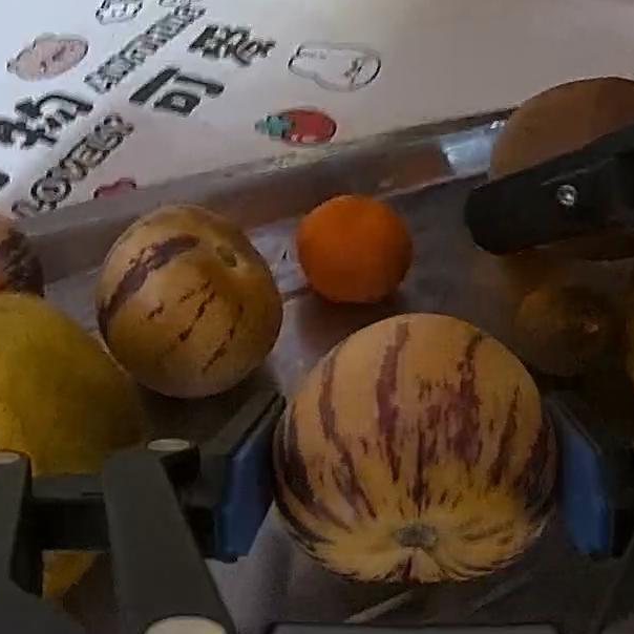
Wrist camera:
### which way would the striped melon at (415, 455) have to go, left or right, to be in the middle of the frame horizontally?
Left

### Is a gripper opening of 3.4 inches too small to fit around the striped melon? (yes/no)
No

